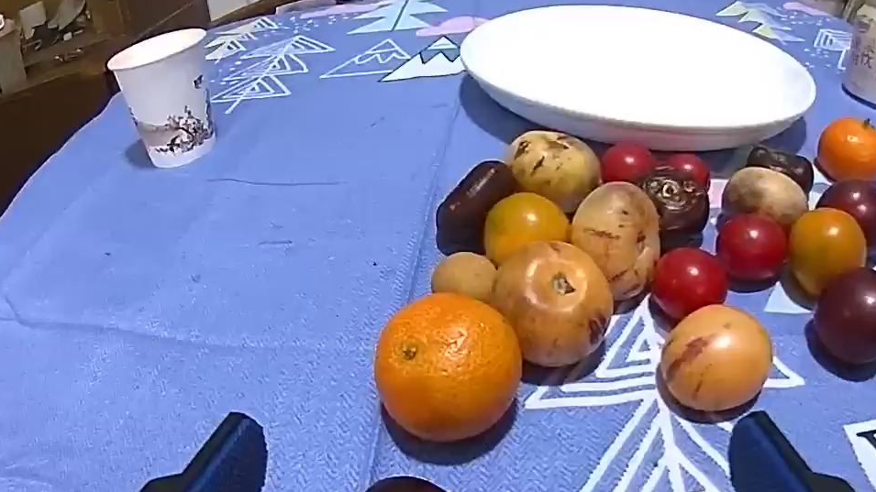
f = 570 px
1. If you moved straight from the lens to each object at the same pace, which trip, to the paper cup or the large orange at <446, 367>, would be quicker? Format: JSON
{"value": "the large orange"}
2. Pulled directly away from the camera, would the large orange at <446, 367> lead the way ahead of the paper cup? Format: JSON
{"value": "no"}
3. Compared with the large orange at <446, 367>, which side edge of the frame is the paper cup closer to, right or left? Format: JSON
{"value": "left"}
4. If this photo were flipped upside down, would the large orange at <446, 367> appear above the paper cup? Format: JSON
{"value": "yes"}
5. If things can only be pushed rightward in the camera's view, which of the large orange at <446, 367> or the paper cup should be pushed to widen the gap between them? Format: JSON
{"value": "the large orange"}
